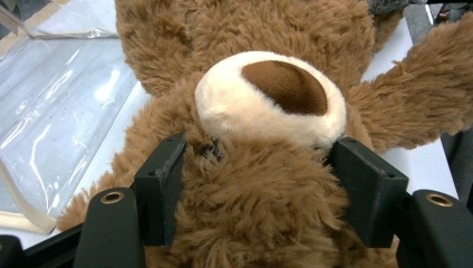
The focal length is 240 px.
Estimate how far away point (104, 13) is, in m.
0.361
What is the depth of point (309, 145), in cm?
8.9
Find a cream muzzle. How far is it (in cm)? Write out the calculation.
Pixel: (267, 95)
Edge pixels: (195, 90), (345, 106)
Span in the image = √((345 − 195)² + (106 − 90)²) = 151 px
Real span ≈ 6.0 cm
Depth = focal length × real span / span in the image = 240 × 6.0 / 151 = 9.5 cm
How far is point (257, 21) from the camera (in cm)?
15.5
